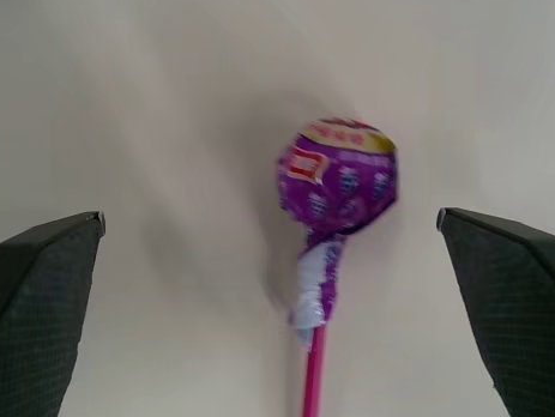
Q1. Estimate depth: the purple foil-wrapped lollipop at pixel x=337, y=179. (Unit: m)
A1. ~0.107 metres.

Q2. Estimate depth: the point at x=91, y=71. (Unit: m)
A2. ~0.115 metres.

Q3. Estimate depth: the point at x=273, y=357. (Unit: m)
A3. ~0.124 metres.

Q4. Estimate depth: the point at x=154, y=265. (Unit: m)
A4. ~0.120 metres.

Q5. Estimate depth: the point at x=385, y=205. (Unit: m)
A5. ~0.110 metres.

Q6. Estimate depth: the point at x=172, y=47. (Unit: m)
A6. ~0.117 metres.

